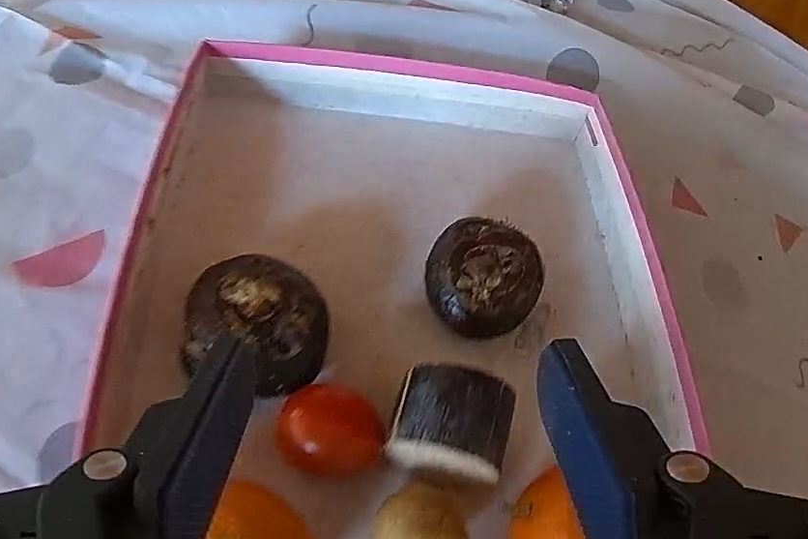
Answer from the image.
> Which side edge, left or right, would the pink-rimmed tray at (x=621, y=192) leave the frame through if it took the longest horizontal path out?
left
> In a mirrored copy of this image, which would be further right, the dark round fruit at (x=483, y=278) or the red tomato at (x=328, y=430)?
the red tomato
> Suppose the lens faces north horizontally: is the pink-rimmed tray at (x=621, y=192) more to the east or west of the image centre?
east
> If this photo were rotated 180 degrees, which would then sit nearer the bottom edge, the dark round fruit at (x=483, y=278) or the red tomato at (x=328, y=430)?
the dark round fruit
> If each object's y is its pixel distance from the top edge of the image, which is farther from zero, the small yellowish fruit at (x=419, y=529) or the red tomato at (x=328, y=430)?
the small yellowish fruit
